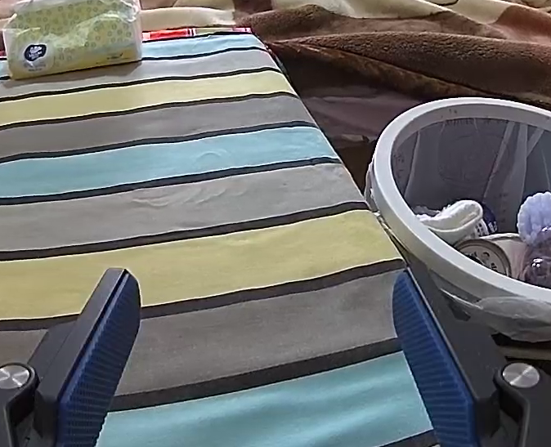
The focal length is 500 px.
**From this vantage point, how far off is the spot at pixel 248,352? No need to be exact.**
23 centimetres

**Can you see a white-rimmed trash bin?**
Yes

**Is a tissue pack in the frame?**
Yes

